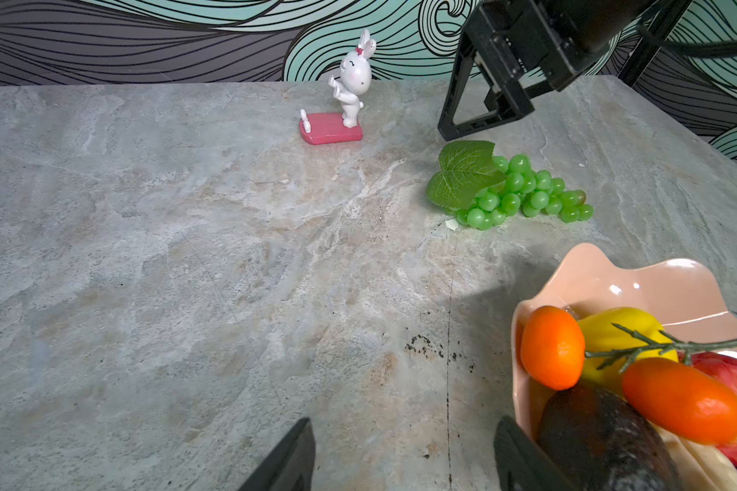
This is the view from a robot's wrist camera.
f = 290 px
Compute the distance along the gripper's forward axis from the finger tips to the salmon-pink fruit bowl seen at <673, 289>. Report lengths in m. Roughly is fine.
~0.14 m
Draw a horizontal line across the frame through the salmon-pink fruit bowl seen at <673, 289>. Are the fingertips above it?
No
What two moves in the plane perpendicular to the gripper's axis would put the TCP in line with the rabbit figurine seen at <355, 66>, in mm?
Left by 50 mm, up by 127 mm
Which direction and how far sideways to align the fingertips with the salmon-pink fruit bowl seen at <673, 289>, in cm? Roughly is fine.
Right by 23 cm
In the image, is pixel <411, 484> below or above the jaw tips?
Below
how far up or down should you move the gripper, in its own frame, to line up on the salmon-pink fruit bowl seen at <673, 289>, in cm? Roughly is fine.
Down by 4 cm
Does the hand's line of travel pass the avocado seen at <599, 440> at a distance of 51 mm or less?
No
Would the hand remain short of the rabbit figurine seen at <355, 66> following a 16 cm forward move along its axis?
Yes
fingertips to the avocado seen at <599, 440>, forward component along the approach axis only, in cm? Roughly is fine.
~2 cm
